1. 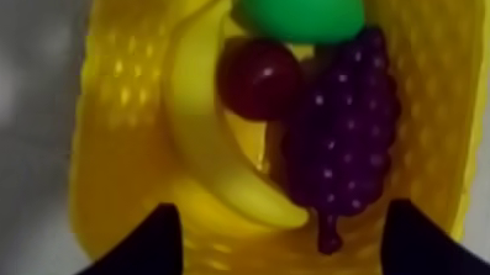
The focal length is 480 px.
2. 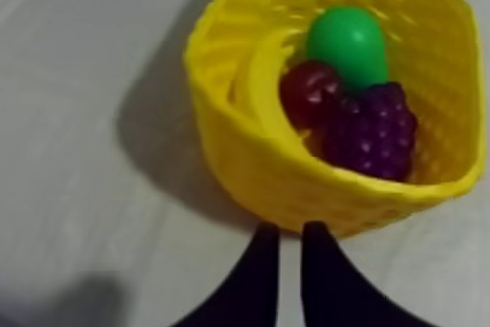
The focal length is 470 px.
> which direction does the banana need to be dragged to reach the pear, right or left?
right
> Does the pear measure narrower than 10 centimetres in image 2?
yes
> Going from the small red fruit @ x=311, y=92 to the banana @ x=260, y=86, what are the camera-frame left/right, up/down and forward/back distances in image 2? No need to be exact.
left: 4 centimetres / up: 1 centimetre / forward: 1 centimetre
